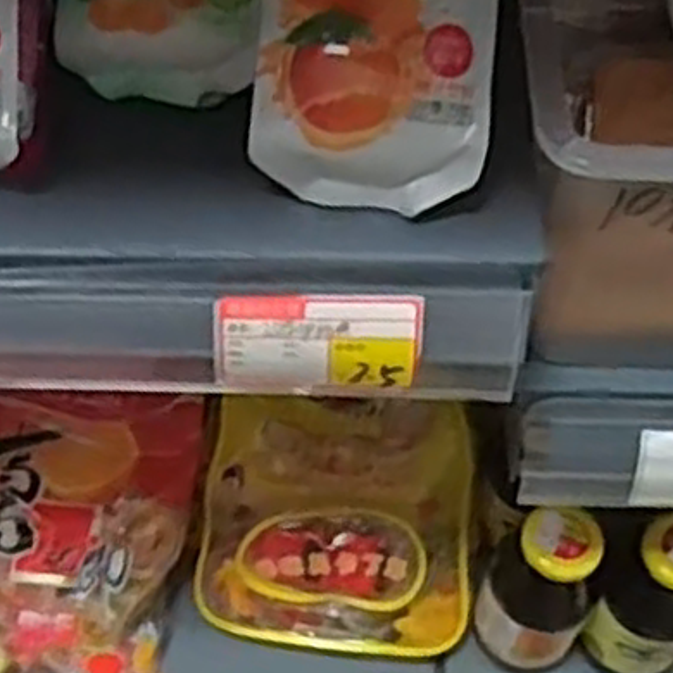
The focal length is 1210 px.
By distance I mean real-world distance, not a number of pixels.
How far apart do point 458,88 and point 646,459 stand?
0.198 meters

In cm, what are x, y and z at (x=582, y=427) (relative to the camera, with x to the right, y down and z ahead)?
(10.4, 3.8, 51.8)

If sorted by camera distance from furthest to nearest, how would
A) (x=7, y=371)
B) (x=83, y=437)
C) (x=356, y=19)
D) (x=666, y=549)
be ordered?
(x=83, y=437) > (x=666, y=549) > (x=7, y=371) > (x=356, y=19)

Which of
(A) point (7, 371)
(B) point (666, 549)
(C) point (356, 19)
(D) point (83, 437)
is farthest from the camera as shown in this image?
(D) point (83, 437)

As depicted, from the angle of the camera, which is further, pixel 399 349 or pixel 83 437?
pixel 83 437

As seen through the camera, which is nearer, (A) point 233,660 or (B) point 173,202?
(B) point 173,202

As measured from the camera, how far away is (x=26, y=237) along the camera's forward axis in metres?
0.440

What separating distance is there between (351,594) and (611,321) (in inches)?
10.68

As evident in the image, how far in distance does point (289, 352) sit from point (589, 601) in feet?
1.071

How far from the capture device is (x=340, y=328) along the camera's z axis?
42.4 cm

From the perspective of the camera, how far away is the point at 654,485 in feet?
1.724

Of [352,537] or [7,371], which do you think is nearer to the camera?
[7,371]

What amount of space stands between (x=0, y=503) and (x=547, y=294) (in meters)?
0.376

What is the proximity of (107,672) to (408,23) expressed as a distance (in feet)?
1.482

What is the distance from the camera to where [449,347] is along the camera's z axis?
0.430 meters

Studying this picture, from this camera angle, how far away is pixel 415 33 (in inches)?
15.99

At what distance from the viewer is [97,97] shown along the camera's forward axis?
45.5 centimetres

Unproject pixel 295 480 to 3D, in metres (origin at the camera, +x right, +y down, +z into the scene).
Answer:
(-0.024, 0.084, 0.710)

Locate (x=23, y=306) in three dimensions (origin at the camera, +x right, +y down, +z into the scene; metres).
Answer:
(-0.117, -0.011, 0.446)

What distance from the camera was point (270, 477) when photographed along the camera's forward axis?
27.91 inches

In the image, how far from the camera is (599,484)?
0.529 m

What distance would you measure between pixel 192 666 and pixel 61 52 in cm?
44.4

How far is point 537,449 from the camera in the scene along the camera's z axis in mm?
521
